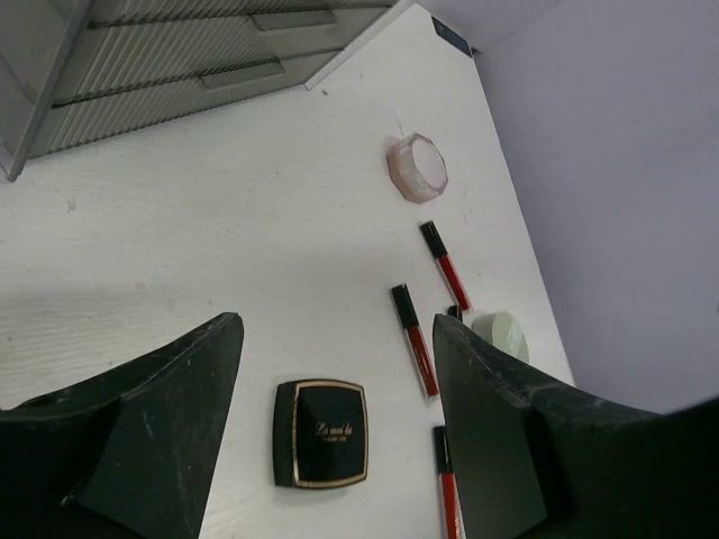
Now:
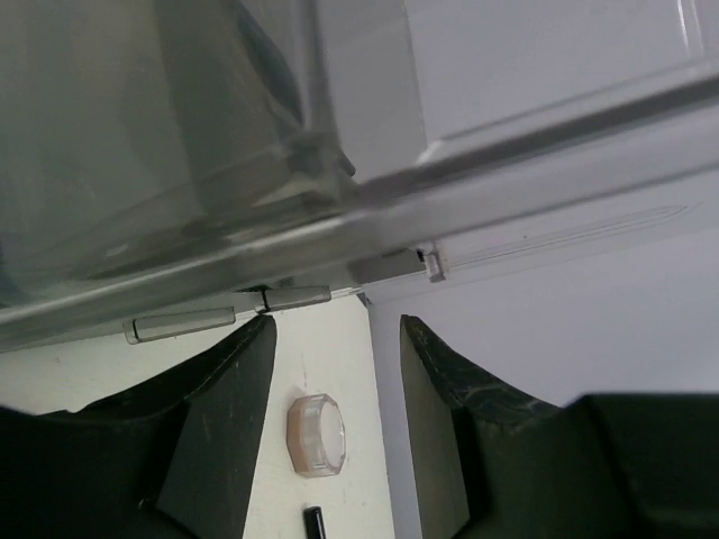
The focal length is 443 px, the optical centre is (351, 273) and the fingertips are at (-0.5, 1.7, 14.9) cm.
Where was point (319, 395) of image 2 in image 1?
[411, 136]
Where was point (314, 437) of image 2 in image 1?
[410, 168]
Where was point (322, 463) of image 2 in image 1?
[424, 186]
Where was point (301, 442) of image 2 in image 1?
[401, 174]
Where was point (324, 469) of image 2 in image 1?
[427, 192]
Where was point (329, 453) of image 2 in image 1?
[428, 178]
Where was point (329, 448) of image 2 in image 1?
[427, 175]
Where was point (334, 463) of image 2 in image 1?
[435, 185]
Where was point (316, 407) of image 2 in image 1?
[407, 146]
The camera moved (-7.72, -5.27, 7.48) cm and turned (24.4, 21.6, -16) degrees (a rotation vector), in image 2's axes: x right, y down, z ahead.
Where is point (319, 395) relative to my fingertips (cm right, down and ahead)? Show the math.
Match in image 1: (411, 136)
Lens distortion: small
Corrected for the turn = (411, 136) rotated by (-24.4, -21.6, 16) degrees = (250, 326)
Disparity in x = 250 - 319 = -69 px
Pixels from centre = 250 - 351 = -101 px
Depth = (focal length * move right - pixels from centre * move ahead) / disparity = (443 * (-7.72) - (-101) * 7.48) / (-69) = (-3419.96 - (-755.48)) / (-69) = -2664.48 / (-69) = 38.6 cm
Right of the camera = (x - centre x) * depth / focal length = (319 - 351) * 38.6 / 443 = -2.8 cm
Down from the camera = (y - centre y) * depth / focal length = (395 - 273) * 38.6 / 443 = 10.6 cm
Offset = (right, down, depth) - fingertips = (-2.8, 10.6, 38.6) - (-0.5, 1.7, 14.9) = (-2.3, 8.9, 23.7) cm
Would closing now pinch that exact spot? no
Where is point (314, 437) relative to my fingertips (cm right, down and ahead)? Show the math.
Match in image 1: (410, 168)
Lens distortion: small
Corrected for the turn = (410, 168) rotated by (-24.4, -21.6, 16) degrees = (240, 356)
Disparity in y = 356 - 437 = -81 px
Pixels from centre = 356 - 273 = 83 px
Depth = (focal length * move down - pixels from centre * move ahead) / disparity = (443 * (-5.27) - 83 * 7.48) / (-81) = (-2334.61 - 620.84) / (-81) = -2955.45 / (-81) = 36.5 cm
Right of the camera = (x - centre x) * depth / focal length = (314 - 351) * 36.5 / 443 = -3.0 cm
Down from the camera = (y - centre y) * depth / focal length = (437 - 273) * 36.5 / 443 = 13.5 cm
Offset = (right, down, depth) - fingertips = (-3.0, 13.5, 36.5) - (-0.5, 1.7, 14.9) = (-2.5, 11.8, 21.6) cm
Would closing now pinch that exact spot? no
